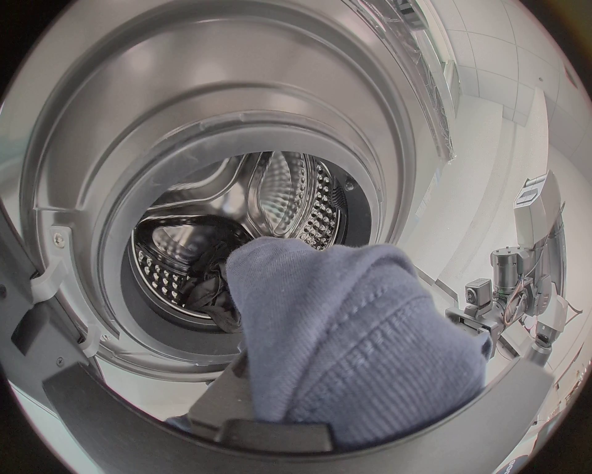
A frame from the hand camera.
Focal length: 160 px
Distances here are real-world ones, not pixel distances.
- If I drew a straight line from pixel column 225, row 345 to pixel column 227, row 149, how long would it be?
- 10.7 inches
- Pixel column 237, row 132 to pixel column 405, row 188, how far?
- 8.3 inches
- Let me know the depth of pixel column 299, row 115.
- 3.0 inches
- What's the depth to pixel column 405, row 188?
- 7.2 inches
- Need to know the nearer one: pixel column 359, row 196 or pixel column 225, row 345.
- pixel column 359, row 196
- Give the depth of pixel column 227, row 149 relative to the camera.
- 2.6 inches
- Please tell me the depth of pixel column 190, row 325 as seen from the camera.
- 7.7 inches
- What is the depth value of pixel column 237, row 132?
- 2.5 inches
